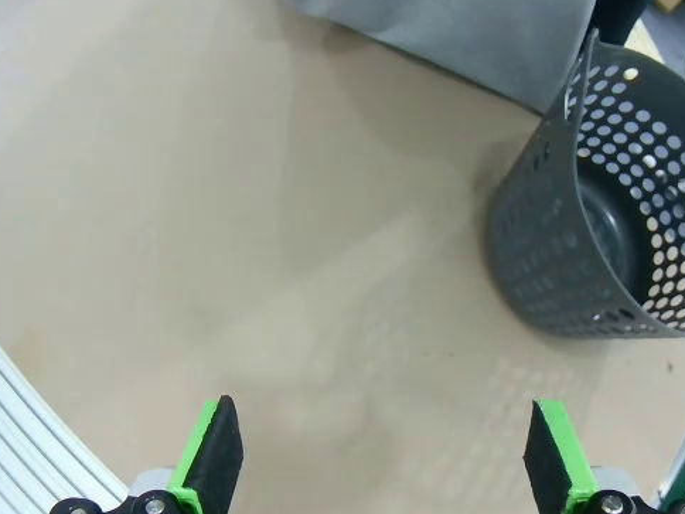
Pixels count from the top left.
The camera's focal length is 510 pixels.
**Quick one: depth of the point at (12, 296), in centimetres? No need to be exact.**
Close to 43 centimetres.

**Quick one: depth of the point at (191, 401), in centimetres? No need to be exact.**
Close to 43 centimetres.

**Quick one: depth of the point at (19, 149), in centimetres? No need to be exact.**
Close to 47 centimetres.

**Quick one: depth of the point at (278, 17), in centimetres? No need to be exact.**
Close to 55 centimetres.

**Quick one: depth of the point at (121, 95), in centimetres? No need to be exact.**
Close to 50 centimetres.

**Quick one: depth of the point at (232, 47), in centimetres? No need to be exact.**
Close to 53 centimetres.

**Range to the point at (630, 371), in centimetres? No need to be exact.**
It's about 49 centimetres away.

